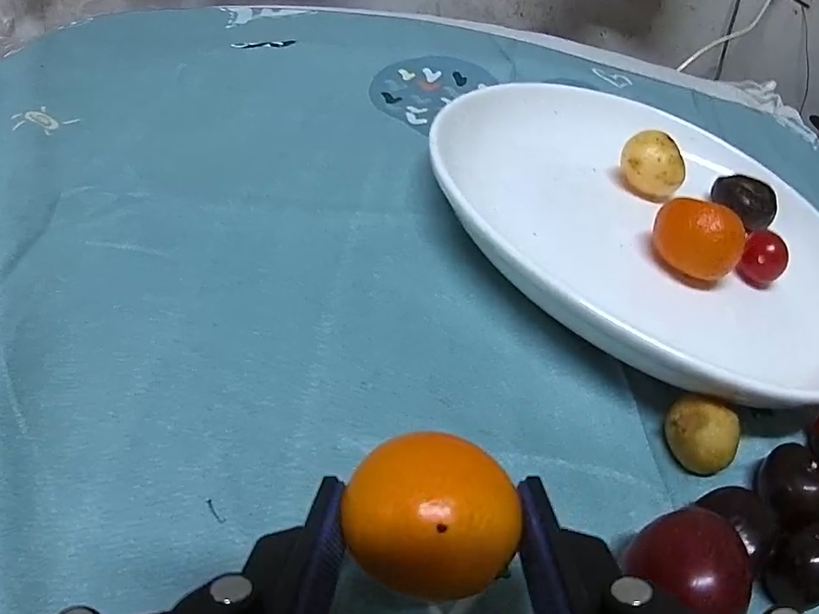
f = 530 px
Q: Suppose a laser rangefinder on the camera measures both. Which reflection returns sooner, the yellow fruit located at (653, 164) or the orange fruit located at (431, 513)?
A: the orange fruit
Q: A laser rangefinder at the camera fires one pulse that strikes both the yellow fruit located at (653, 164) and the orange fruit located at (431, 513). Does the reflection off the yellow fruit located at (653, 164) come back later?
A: yes
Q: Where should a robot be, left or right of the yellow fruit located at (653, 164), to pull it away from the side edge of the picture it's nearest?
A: left
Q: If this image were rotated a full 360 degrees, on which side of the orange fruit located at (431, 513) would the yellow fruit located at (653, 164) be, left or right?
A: right
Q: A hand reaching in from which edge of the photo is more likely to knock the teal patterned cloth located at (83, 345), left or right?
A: left
